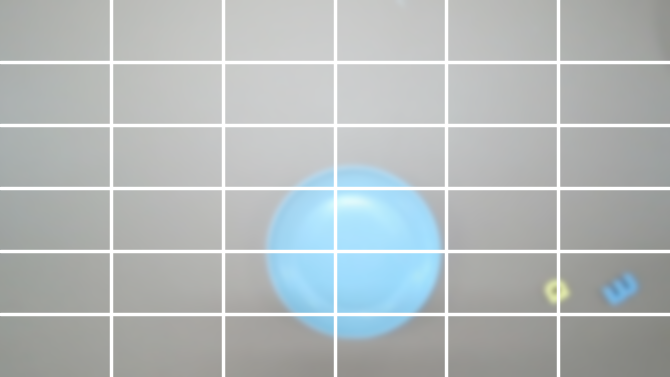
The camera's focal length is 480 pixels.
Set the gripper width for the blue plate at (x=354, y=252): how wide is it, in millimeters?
198

